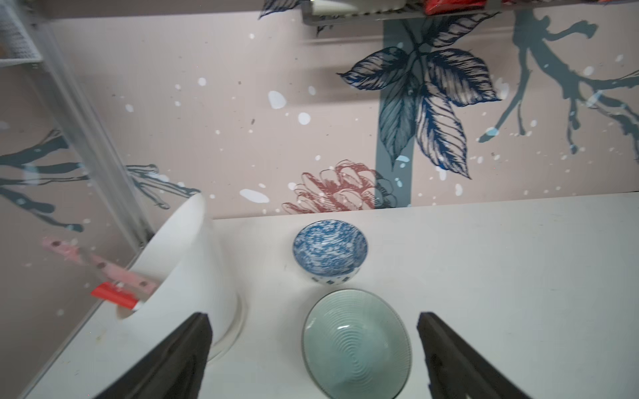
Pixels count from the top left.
As seen in the photo, which lies farther from the camera: pixel (168,72) or the bowl at pixel (356,344)? Answer in a sentence.
Answer: Between pixel (168,72) and the bowl at pixel (356,344), the greater distance from the camera belongs to pixel (168,72).
Pixel (249,23) vs pixel (346,351), which is nearer the lens? Answer in a sentence.
Answer: Depth-wise, of pixel (249,23) and pixel (346,351), the nearer is pixel (346,351).
I'd like the distance from the camera to pixel (161,109). Measure in mm. Answer in a sentence.
Answer: The camera is separated from pixel (161,109) by 420 millimeters.
farther from camera: pixel (162,185) or pixel (131,325)? Answer in a sentence.
Answer: Between pixel (162,185) and pixel (131,325), the greater distance from the camera belongs to pixel (162,185).
Estimate the distance between the camera and pixel (392,233). Measure in mm. Answer in a sentence.
Answer: Measured from the camera, pixel (392,233) is 448 millimeters away.
Distance of the bowl at pixel (356,344) relative to pixel (161,109)? Measure in mm. Answer in a sentence.
Answer: The actual distance between pixel (161,109) and the bowl at pixel (356,344) is close to 487 millimeters.
